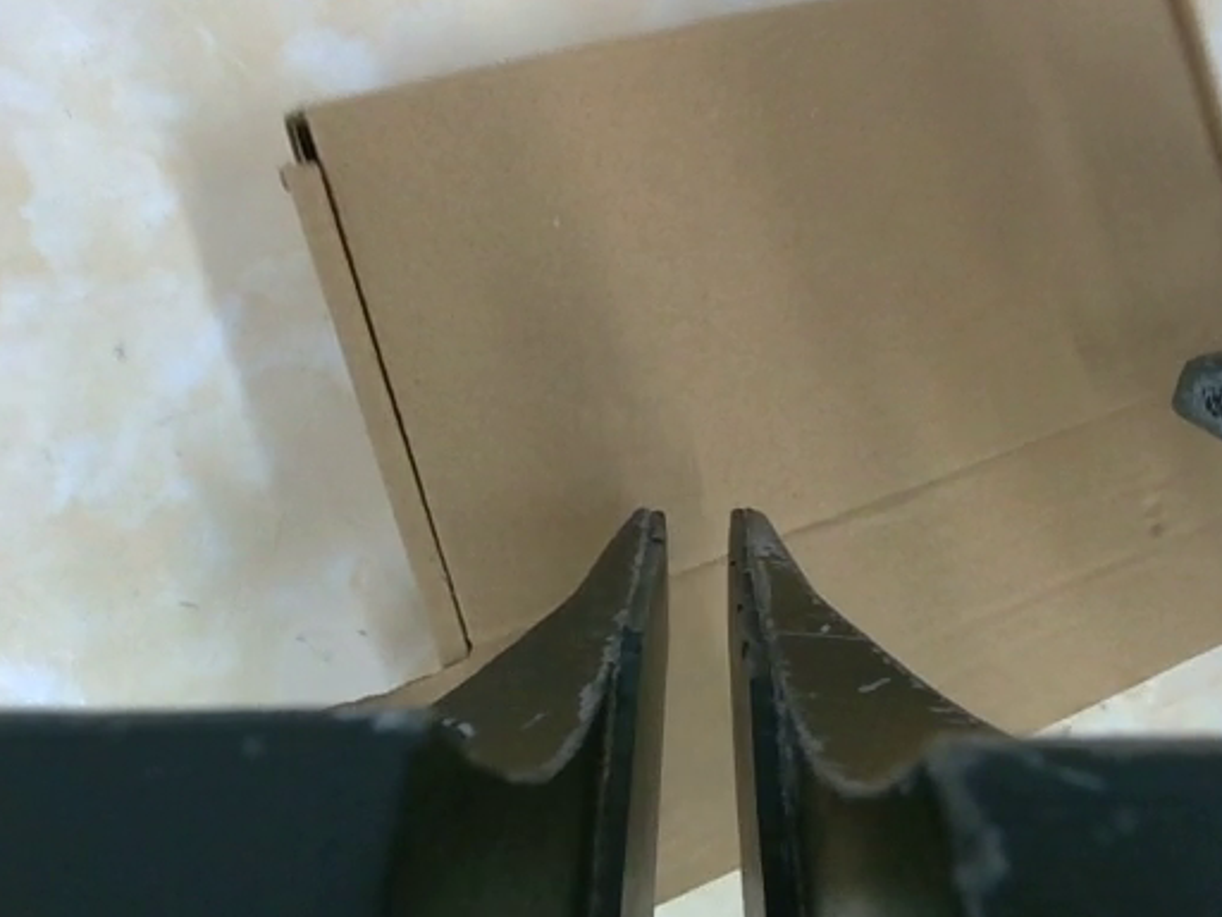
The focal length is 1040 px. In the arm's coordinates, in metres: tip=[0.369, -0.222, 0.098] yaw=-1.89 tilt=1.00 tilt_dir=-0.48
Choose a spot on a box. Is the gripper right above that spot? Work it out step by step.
Box: at (795, 261)
Going straight down, the gripper lands at: (606, 529)
Error right in the picture ≈ 0.024 m
Error up in the picture ≈ 0.049 m
Picture right, in the arm's axes = (cos(yaw), sin(yaw)) = (cos(-1.89), sin(-1.89)) = (-0.314, -0.949)
Picture up, in the arm's axes = (-sin(yaw), cos(yaw)) = (0.949, -0.314)
Move = error right · picture right + error up · picture up = 0.024 · (-0.314, -0.949) + 0.049 · (0.949, -0.314) = (0.039, -0.038) m
New position = tip + move = (0.369, -0.222) + (0.039, -0.038) = (0.408, -0.260) m
Length of the move = √(0.039² + (-0.038)²) = 0.054 m
Lined up (within 0.02 m)? 0.054 ≥ 0.02, so no
